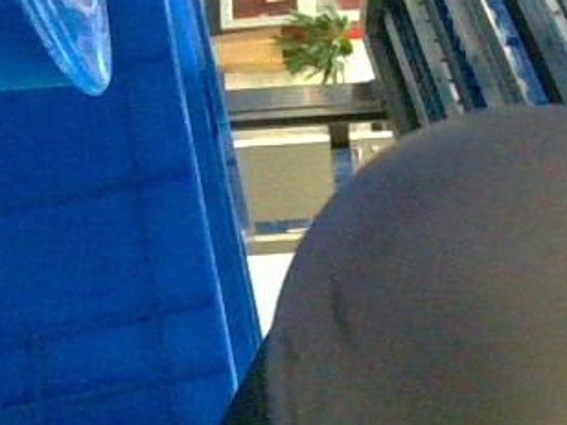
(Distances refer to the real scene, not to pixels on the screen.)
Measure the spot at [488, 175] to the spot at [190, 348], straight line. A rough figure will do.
~25 cm
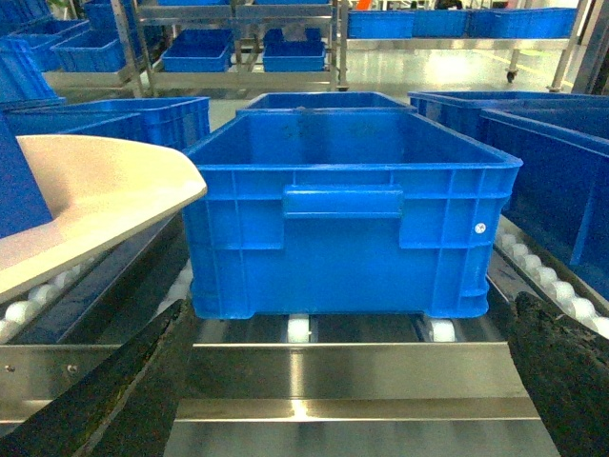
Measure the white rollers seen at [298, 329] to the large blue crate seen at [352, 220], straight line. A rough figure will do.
~13 cm
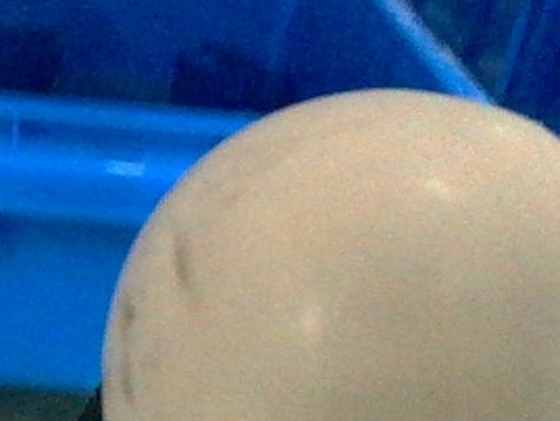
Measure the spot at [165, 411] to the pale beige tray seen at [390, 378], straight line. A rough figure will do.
~2 cm
